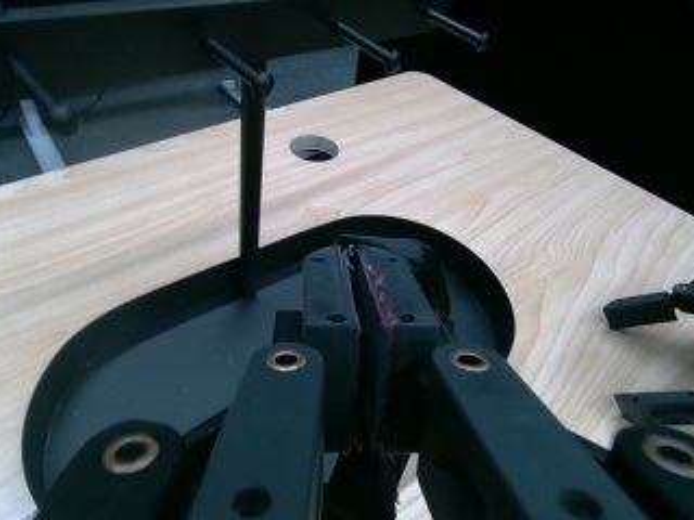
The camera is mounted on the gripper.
**Question:** Could you estimate how much farther point column 686, row 321 is from the camera than the post at column 250, row 185?
**Answer:** The camera's distance to point column 686, row 321 is greater than its distance to the post at column 250, row 185 by 5.0 inches.

**Question:** Checking: how far is point column 523, row 297 from my camera right now?
**Answer:** From the viewpoint of this photo, point column 523, row 297 is 14.5 inches away.

**Question:** How far off is point column 525, row 135 from whoever took this picture?
**Answer:** The distance between the lens and point column 525, row 135 is 21.9 inches.

**Question:** Which one is farther, camera-wise: point column 16, row 53 or point column 217, row 109?
**Answer:** Measured from the camera, the farther of point column 16, row 53 and point column 217, row 109 is point column 217, row 109.

**Question:** how far is point column 603, row 282 from the post at column 250, row 185 in real life
**Answer:** A string stretched from the post at column 250, row 185 to point column 603, row 282 would measure 11.8 inches.

**Question:** How far from the camera would you say point column 556, row 226 is?
**Answer:** In this image, the depth of point column 556, row 226 is roughly 17.3 inches.

**Question:** Point column 686, row 321 is how far from point column 16, row 53?
**Answer:** A straight line from point column 16, row 53 to point column 686, row 321 would be 17.5 inches long.

